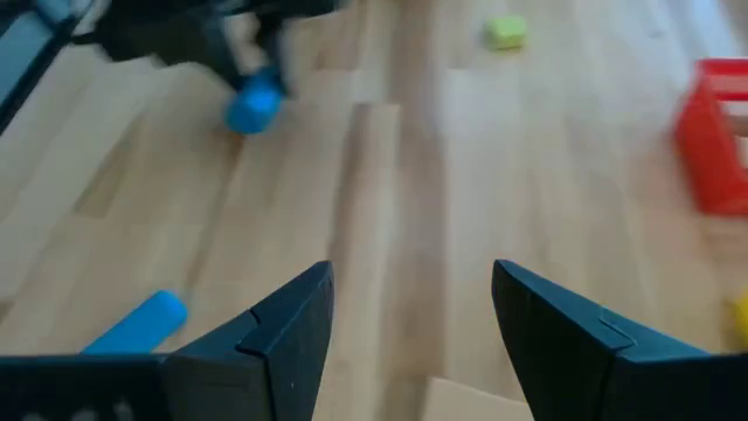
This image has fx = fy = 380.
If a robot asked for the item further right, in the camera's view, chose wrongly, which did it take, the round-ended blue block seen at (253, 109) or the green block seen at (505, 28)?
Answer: The round-ended blue block
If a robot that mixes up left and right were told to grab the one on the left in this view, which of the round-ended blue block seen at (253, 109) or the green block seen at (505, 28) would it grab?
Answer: The green block
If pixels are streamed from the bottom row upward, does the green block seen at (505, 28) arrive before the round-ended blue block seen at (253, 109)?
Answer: No
